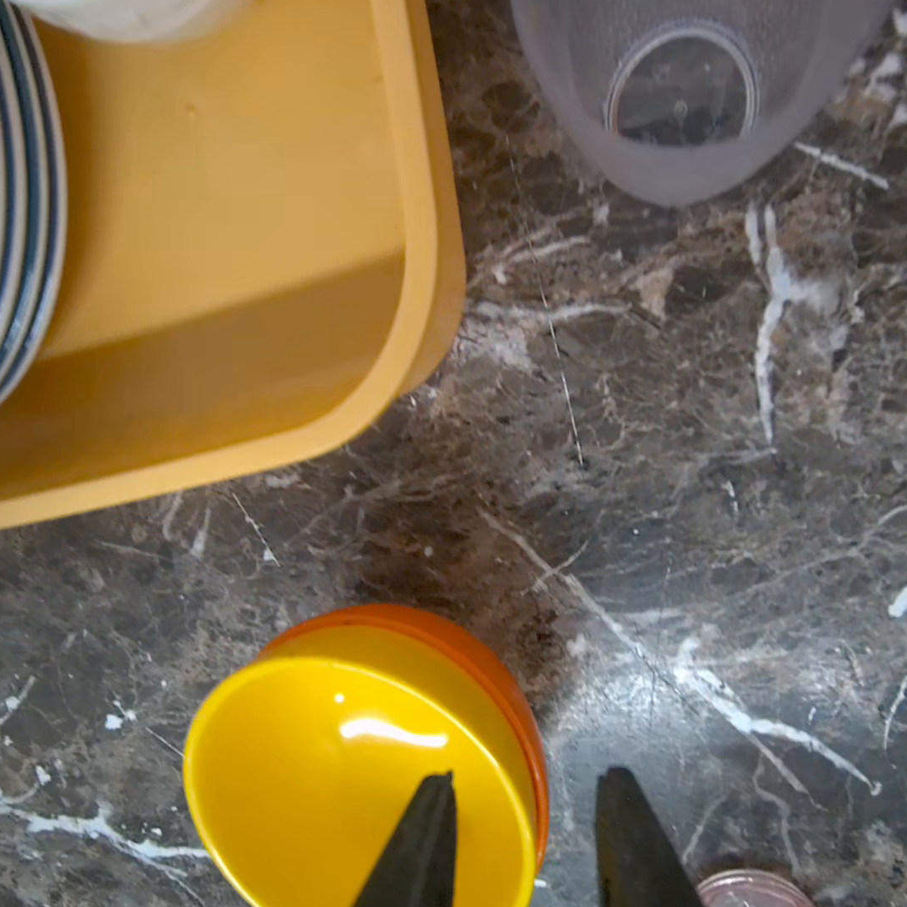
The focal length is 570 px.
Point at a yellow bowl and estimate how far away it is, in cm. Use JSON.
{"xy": [318, 738], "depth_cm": 20.3}
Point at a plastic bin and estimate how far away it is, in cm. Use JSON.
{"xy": [262, 301], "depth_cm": 21.8}
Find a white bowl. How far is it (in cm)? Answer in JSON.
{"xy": [150, 14], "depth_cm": 15.0}
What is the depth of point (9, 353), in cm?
20.3
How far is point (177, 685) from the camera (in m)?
0.27
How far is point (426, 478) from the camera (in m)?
0.22
